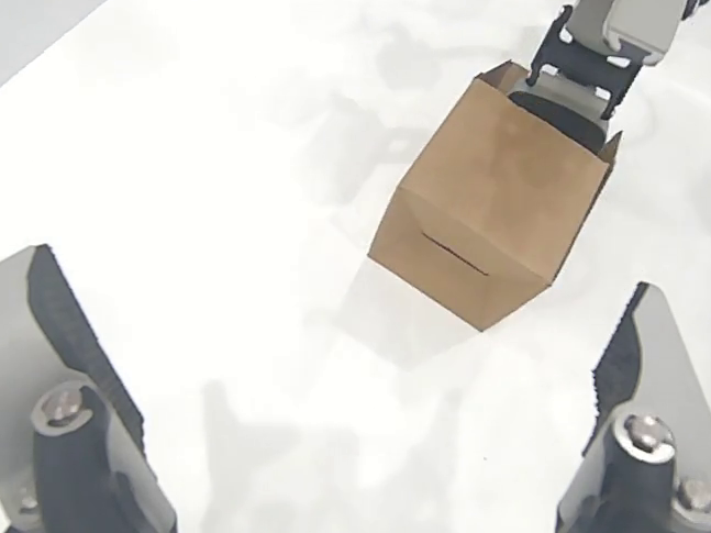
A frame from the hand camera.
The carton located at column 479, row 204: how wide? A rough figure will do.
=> 3 inches wide.
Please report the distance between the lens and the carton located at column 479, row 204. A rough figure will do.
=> I'd say 9 inches.
